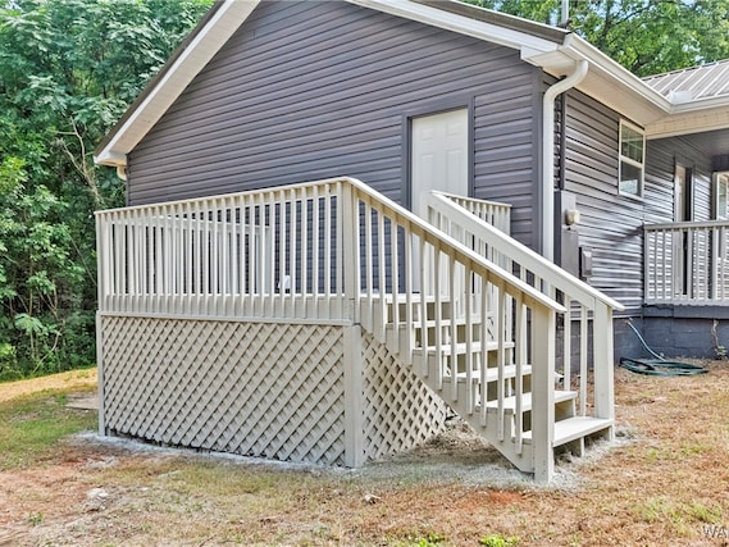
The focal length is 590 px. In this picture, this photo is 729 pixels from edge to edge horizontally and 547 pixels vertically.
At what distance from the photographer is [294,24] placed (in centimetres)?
800

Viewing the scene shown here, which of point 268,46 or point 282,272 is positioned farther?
point 268,46

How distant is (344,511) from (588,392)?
12.6 feet

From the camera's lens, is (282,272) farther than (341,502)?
Yes

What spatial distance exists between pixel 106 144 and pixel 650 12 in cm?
1554

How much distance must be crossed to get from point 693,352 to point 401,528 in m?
6.53

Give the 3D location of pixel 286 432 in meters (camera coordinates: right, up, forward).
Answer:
(-0.58, -1.17, 4.36)

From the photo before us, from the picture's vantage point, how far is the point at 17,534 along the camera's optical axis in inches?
123

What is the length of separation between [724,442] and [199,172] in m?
7.65

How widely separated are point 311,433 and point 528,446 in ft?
4.97

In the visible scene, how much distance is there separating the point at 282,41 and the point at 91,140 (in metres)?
6.37

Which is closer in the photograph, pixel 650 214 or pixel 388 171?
pixel 388 171

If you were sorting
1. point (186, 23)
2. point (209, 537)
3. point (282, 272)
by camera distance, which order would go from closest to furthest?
point (209, 537) → point (282, 272) → point (186, 23)

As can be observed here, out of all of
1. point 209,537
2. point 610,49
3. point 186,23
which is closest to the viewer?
point 209,537

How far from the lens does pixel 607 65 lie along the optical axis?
617 centimetres

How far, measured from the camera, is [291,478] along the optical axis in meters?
3.87

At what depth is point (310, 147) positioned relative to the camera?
25.6 ft

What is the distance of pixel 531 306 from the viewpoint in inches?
135

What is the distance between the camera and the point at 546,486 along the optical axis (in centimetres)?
334

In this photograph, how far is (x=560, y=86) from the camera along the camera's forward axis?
5.84 m

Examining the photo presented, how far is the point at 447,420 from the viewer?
4.97 metres

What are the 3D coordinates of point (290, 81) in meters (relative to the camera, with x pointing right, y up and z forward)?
(-1.01, 2.61, 8.03)

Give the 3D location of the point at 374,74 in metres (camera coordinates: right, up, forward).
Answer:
(0.12, 2.41, 7.20)
